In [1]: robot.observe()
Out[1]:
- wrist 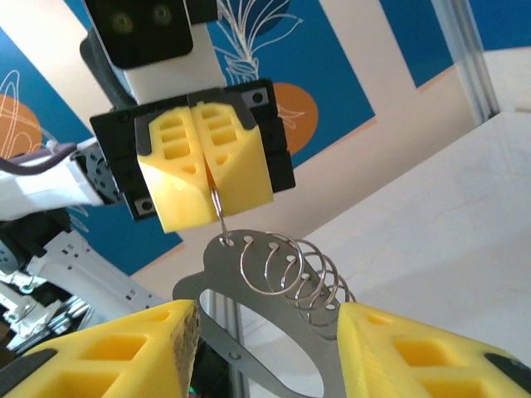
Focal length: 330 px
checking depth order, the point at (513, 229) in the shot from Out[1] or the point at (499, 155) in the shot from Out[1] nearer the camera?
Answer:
the point at (513, 229) in the shot from Out[1]
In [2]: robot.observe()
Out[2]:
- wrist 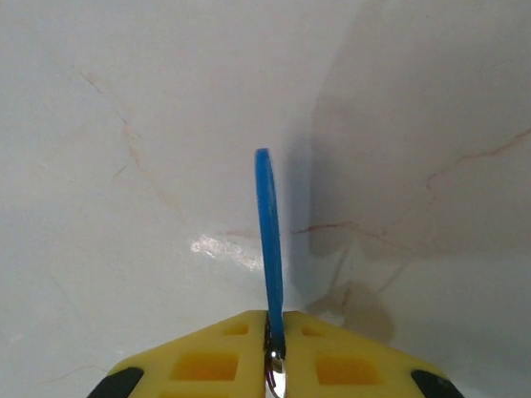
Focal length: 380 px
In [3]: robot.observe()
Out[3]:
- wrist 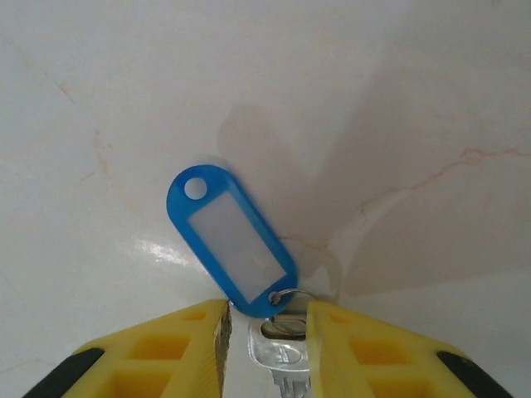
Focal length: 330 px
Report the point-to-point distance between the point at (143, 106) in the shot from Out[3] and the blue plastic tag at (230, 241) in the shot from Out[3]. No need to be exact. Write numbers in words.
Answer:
five centimetres
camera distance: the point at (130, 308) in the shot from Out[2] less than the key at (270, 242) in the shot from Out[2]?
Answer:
no
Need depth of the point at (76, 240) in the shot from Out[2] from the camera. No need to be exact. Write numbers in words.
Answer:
thirteen centimetres
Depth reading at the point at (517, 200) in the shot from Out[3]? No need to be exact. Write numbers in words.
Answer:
eight centimetres
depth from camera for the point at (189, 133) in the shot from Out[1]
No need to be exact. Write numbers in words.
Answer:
fourteen centimetres
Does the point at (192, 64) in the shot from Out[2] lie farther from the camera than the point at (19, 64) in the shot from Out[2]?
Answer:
no
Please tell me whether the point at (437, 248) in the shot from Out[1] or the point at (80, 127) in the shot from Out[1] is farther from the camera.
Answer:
the point at (80, 127) in the shot from Out[1]
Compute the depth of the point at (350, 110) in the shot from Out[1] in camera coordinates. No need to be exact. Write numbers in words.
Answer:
seventy-three centimetres
